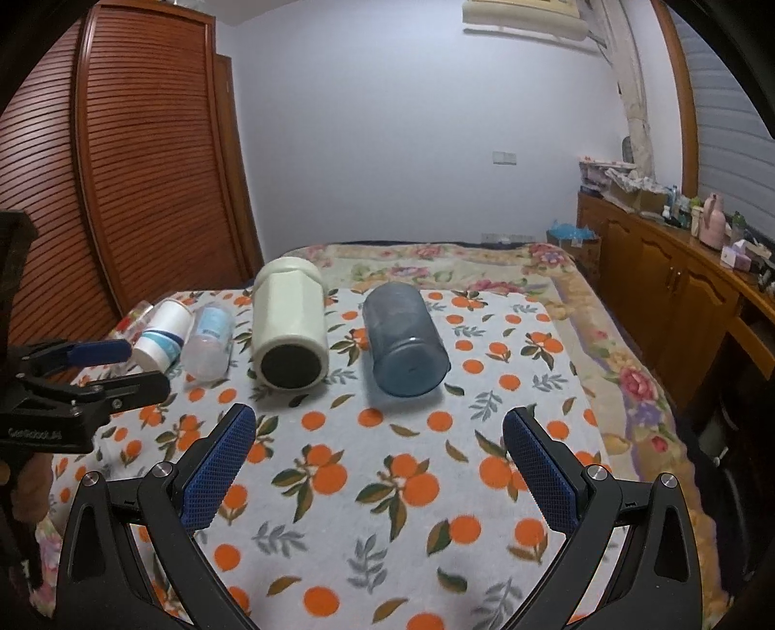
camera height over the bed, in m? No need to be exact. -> The camera is at 0.20 m.
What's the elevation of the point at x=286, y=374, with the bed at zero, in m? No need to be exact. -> It's 0.03 m up.
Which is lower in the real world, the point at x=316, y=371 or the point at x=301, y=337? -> It's the point at x=316, y=371.
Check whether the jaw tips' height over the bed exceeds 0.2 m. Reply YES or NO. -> NO
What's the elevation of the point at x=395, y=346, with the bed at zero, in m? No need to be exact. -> It's 0.05 m up.
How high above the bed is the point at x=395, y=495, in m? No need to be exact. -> Its height is 0.00 m.
